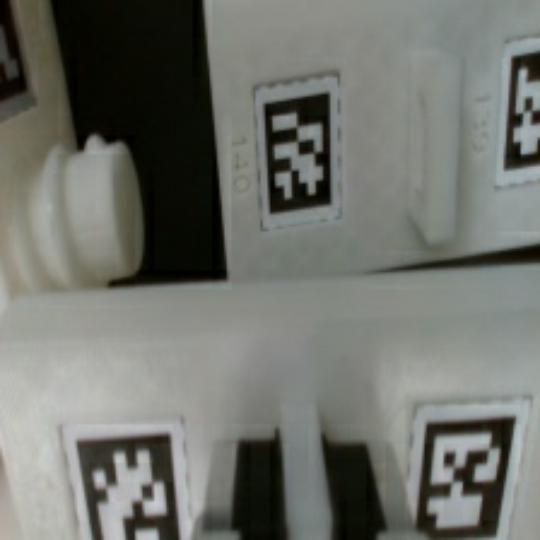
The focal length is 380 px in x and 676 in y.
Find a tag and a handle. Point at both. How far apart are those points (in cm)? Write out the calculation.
Tag: at (295, 145), depth ≈ 11.7 cm
Handle: at (430, 145), depth ≈ 10.4 cm
Difference in the image plane ≈ 3.6 cm
Depth difference = 11.7 - 10.4 = 1.3 cm
Total distance = √(difference in the image plane² + depth difference²) = √(3.6² + 1.3²) = 3.8 cm
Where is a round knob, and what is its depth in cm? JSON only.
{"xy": [85, 206], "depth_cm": 9.1}
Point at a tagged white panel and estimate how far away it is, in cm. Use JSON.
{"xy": [121, 386], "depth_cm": 7.5}
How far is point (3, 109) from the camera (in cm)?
9.2
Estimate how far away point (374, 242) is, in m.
0.12
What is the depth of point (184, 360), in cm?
7.4
